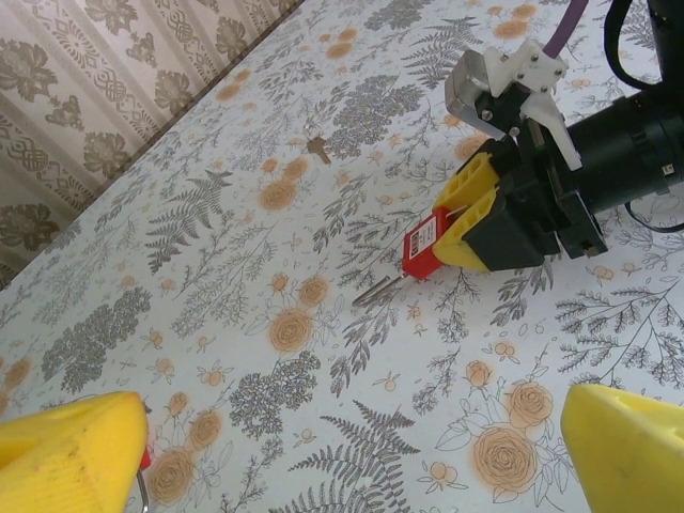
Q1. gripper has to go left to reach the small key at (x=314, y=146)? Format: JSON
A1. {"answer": true}

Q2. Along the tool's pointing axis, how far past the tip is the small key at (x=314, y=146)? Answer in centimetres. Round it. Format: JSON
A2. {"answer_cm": 44}

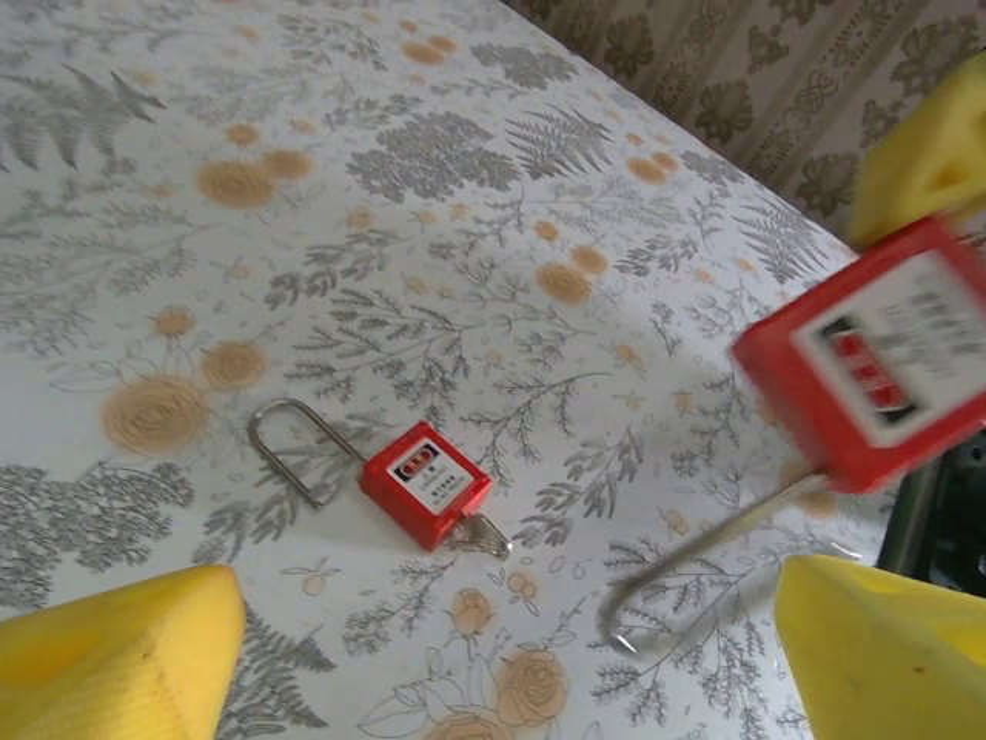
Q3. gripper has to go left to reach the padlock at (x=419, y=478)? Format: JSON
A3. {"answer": true}

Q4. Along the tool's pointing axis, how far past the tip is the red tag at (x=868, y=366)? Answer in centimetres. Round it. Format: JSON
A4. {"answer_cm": 3}

